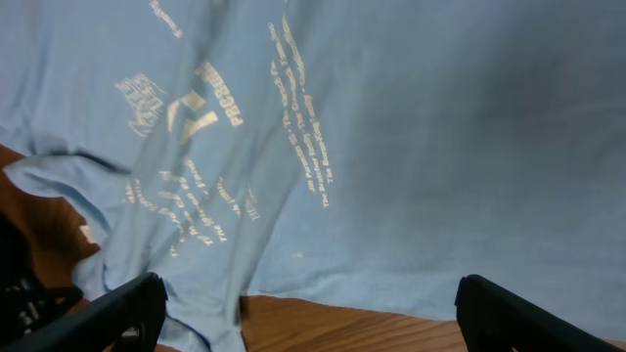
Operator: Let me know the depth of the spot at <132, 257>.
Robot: Around 0.394 m.
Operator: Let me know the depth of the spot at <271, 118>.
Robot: Around 0.241 m.
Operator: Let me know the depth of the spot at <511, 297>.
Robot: Around 0.074 m.
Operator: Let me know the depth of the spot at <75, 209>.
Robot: Around 0.402 m.
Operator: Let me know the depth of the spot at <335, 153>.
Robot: Around 0.231 m.
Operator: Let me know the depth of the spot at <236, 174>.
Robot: Around 0.276 m.
